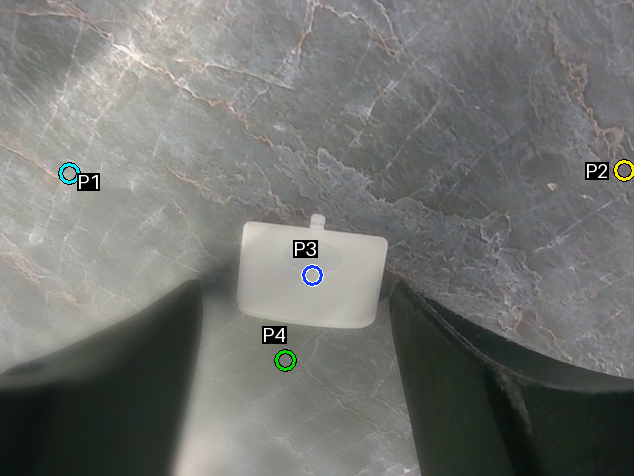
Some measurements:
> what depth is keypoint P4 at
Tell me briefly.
Looks like 16.3 cm.
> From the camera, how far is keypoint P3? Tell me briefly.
Roughly 14.9 cm.
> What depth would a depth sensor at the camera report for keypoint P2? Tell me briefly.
The camera is 14.0 cm from keypoint P2.
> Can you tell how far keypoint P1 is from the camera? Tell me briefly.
It's about 13.8 cm away.
